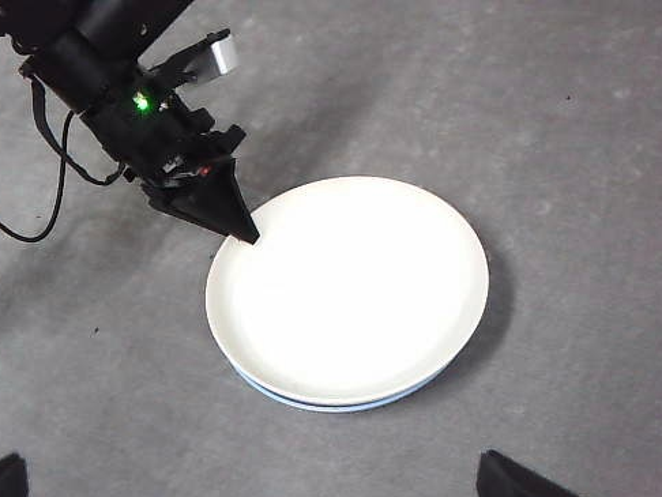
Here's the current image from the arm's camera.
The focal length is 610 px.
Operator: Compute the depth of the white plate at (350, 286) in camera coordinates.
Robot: about 0.489 m
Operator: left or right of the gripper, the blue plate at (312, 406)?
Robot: right
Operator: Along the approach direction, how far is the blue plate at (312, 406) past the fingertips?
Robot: about 0.277 m
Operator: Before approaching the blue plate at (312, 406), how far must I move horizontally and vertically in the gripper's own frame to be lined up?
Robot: right 0.042 m, then down 0.138 m
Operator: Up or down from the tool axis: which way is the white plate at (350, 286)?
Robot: down
